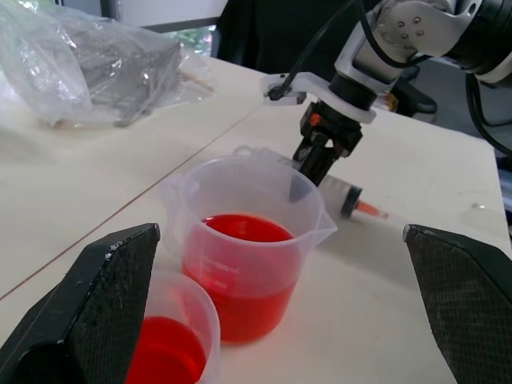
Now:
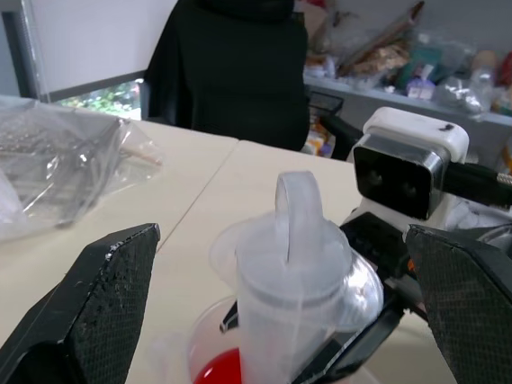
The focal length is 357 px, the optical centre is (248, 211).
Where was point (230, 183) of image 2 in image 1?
[273, 115]
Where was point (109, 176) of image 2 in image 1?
[164, 92]
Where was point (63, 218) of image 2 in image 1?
[121, 118]
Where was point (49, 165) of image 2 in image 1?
[113, 65]
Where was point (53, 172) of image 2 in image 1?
[116, 71]
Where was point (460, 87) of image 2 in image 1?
out of view
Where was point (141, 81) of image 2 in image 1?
[214, 28]
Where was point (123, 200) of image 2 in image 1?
[174, 113]
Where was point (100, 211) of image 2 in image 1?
[152, 118]
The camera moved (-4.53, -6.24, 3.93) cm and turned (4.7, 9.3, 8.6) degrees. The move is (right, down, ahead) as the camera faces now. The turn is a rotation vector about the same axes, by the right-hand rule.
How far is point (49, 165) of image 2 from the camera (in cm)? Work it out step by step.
Same point in image 1: (113, 65)
Lens distortion: small
Corrected for the turn = (113, 65) rotated by (-4.7, -9.3, -8.6) degrees = (27, 115)
Disparity in y = 115 − 165 = -50 px
Pixels from centre = 115 − 211 = -96 px
Depth = (focal length × move down − pixels from centre × move ahead) / disparity = (357 × (-6.24) − (-96) × 3.93) / (-50) = (-2227.68 − (-377.28)) / (-50) = -1850.4 / (-50) = 37.0 cm
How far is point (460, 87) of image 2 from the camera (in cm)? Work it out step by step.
Same point in image 1: out of view, so can't triangulate
Depth ≈ 133.9 cm
